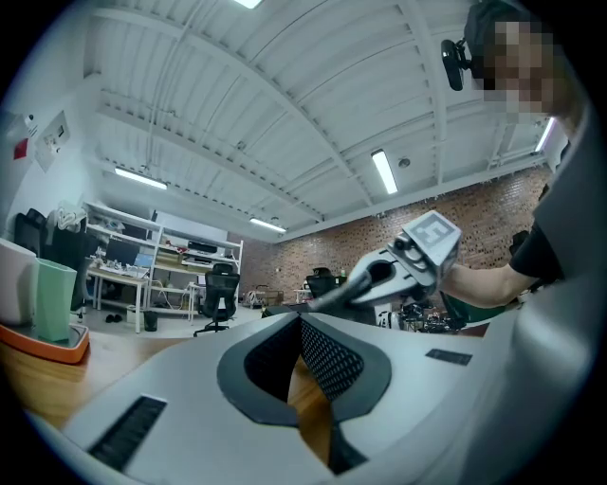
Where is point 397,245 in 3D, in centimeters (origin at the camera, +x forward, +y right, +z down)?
(19.6, 14.8, 0.8)

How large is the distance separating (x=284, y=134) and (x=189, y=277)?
4.477 metres

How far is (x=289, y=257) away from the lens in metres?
4.796

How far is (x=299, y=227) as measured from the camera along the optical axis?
497.6 centimetres

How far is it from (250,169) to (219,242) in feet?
6.397

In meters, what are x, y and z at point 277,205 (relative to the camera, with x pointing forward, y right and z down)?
(3.745, -0.659, -0.960)

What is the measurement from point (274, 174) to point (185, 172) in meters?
1.888

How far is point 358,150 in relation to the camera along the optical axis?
2.071 meters

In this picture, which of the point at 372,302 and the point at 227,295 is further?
the point at 227,295

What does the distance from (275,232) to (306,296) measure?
2645 millimetres

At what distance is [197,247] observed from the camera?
3.414 meters

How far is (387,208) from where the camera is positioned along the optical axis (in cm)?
312.8

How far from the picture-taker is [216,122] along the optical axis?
4.881ft

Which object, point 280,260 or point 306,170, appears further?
point 280,260

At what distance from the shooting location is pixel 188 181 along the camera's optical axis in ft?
8.385

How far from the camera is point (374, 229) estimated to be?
3.285m

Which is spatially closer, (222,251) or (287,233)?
(222,251)

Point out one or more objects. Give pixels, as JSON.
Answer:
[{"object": "tray", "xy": [47, 344]}]
